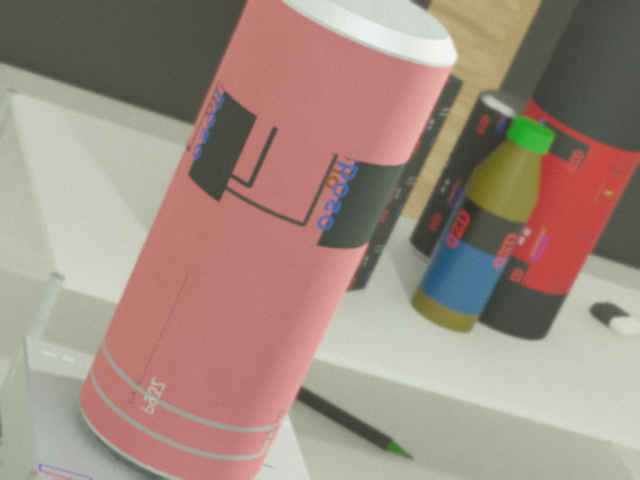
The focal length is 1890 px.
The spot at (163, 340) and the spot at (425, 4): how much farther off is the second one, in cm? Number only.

335.0

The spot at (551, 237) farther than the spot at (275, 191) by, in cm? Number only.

85.9

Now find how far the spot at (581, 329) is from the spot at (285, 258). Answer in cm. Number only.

98.4

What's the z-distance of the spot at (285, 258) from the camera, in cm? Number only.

46.7

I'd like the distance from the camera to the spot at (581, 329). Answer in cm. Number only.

142.7

